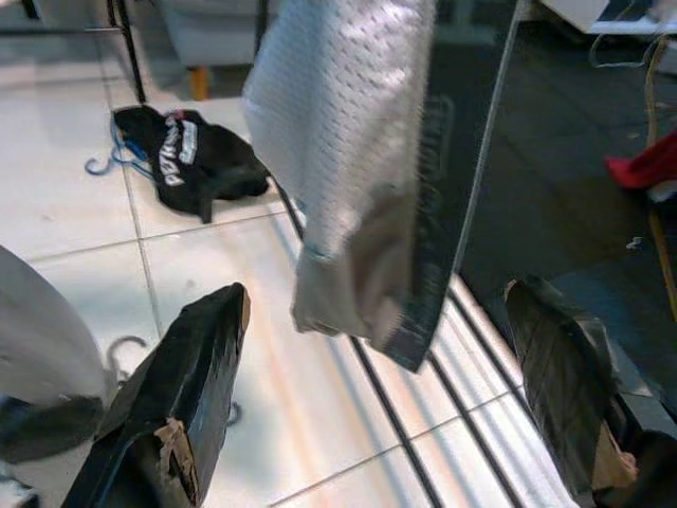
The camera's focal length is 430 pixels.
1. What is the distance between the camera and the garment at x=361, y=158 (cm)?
Approximately 17.2 cm.
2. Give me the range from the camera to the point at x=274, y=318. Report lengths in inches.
I'd estimate 32.4 in.
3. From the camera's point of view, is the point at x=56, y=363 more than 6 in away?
yes
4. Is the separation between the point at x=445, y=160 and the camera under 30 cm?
yes
